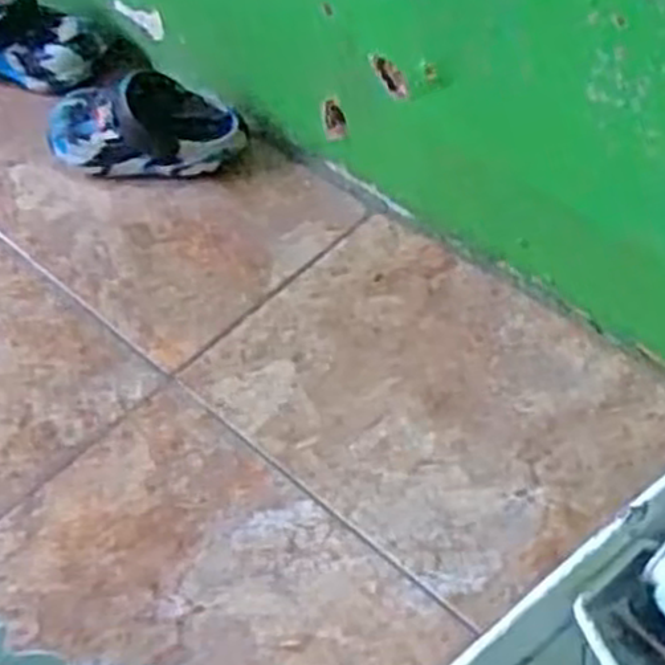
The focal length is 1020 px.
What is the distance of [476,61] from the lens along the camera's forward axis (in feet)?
2.213

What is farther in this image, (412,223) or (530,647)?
(412,223)

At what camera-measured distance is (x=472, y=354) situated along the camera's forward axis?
74.9 cm

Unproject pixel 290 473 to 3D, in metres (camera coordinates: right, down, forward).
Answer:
(-0.028, 0.096, 0.699)

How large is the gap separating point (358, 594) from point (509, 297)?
0.261 meters

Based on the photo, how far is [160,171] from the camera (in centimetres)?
87.6

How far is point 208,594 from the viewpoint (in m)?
0.652

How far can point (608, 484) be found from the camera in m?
0.672

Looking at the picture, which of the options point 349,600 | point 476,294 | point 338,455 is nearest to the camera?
point 349,600

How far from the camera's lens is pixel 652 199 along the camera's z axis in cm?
63.6

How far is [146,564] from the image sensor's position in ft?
2.192

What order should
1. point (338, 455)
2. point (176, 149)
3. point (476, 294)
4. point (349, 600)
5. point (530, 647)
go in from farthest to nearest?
point (176, 149) → point (476, 294) → point (338, 455) → point (349, 600) → point (530, 647)

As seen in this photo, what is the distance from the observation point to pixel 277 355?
763 mm

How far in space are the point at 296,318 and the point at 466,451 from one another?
174mm

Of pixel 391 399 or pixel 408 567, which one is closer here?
pixel 408 567

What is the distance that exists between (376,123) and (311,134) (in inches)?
3.32

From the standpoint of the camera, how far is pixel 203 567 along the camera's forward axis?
0.664 meters

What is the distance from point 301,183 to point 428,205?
0.403 ft

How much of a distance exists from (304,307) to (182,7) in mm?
312

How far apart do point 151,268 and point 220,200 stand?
0.285ft

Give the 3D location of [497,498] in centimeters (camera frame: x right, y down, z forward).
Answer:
(10.9, 10.9, 67.3)

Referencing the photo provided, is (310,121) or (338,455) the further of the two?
(310,121)

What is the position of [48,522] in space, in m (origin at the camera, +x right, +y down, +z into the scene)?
(-0.190, 0.127, 0.690)
